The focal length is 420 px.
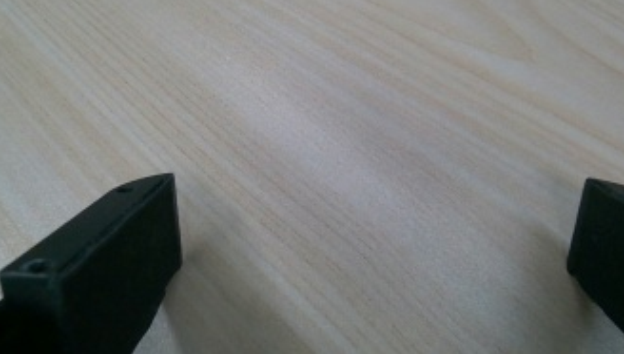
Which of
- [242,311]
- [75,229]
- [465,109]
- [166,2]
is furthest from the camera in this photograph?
[166,2]

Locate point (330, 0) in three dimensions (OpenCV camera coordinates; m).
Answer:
(0.006, -0.059, 0.137)

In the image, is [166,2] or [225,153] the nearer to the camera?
[225,153]

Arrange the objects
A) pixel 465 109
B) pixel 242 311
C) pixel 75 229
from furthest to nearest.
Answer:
1. pixel 465 109
2. pixel 242 311
3. pixel 75 229

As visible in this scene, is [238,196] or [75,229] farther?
[238,196]

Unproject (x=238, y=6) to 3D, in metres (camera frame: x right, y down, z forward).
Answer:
(-0.024, -0.057, 0.137)

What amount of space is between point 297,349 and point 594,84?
113 mm

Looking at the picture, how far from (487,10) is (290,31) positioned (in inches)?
2.61

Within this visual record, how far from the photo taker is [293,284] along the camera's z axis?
0.323 feet

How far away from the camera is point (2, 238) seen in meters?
0.107

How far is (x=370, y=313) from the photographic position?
9.5 cm

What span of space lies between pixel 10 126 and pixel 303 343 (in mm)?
102

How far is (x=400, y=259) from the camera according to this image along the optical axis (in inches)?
3.92

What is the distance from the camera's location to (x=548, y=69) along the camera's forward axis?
0.122 meters

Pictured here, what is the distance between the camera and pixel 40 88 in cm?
12.6

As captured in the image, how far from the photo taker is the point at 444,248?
0.329ft

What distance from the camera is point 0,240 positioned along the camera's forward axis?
10.7cm

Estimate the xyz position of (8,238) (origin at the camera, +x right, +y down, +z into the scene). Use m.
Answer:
(-0.075, 0.015, 0.107)

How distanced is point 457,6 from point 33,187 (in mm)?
138

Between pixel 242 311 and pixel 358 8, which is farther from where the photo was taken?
pixel 358 8

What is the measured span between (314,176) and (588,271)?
0.065m

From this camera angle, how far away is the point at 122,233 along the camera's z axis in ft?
0.217
